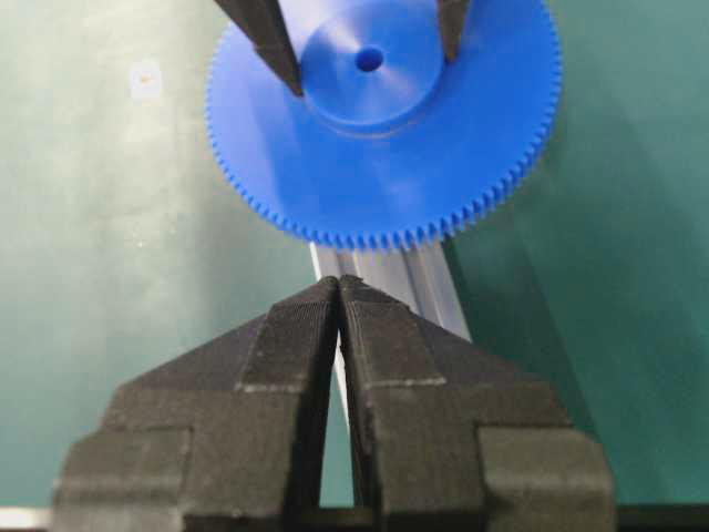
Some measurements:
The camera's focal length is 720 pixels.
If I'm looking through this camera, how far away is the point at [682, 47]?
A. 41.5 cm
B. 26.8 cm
A

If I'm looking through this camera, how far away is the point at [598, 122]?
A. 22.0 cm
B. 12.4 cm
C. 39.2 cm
C

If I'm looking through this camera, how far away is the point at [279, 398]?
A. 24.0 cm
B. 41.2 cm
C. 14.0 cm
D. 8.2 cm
D

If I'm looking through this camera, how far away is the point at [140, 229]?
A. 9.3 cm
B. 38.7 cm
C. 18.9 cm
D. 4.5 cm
B

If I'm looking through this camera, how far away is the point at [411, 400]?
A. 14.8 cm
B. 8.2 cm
B

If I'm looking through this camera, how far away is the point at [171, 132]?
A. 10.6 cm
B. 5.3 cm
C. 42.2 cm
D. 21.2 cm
C

